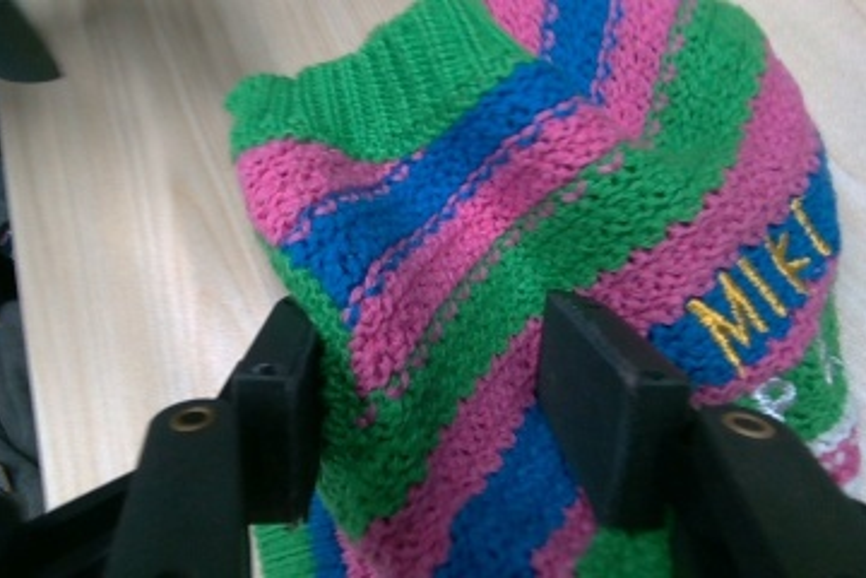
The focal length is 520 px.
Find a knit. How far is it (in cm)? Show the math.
Position in the image: (544, 145)
Edge pixels: (301, 305), (834, 266)
Apparent size = sqrt((834 - 301)^2 + (305 - 266)^2) = 534 px
Real size: about 9.1 cm
Depth = focal length * real size / apparent size = 520 * 9.1 / 534 = 8.9 cm
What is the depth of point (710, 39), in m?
0.10
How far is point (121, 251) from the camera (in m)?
0.18
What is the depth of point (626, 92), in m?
0.10
